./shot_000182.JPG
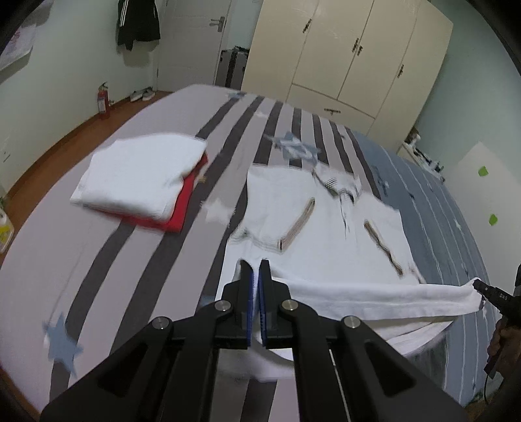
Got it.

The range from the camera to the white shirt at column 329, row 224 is 43.7 centimetres.
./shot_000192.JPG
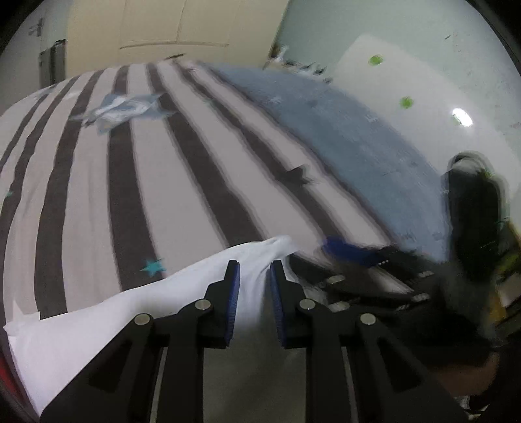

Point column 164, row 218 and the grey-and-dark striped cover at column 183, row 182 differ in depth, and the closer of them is point column 164, row 218.
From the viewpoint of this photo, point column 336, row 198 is 31.0 centimetres away.
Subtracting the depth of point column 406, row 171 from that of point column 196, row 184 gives -32.4 centimetres.
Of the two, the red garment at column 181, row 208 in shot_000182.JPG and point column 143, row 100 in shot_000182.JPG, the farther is point column 143, row 100 in shot_000182.JPG.
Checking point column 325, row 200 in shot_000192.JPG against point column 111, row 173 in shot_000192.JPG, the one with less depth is point column 111, row 173 in shot_000192.JPG.
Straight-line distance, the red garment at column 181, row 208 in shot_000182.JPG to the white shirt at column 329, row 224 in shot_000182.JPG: 31.8 centimetres.
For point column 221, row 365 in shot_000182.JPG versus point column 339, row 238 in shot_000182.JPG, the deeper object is point column 339, row 238 in shot_000182.JPG.
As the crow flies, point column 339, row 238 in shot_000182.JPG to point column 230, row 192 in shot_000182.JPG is 26.3 centimetres.
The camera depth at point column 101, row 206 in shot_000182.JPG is 29.8 centimetres.
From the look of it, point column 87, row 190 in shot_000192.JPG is 18.0 centimetres from the camera.
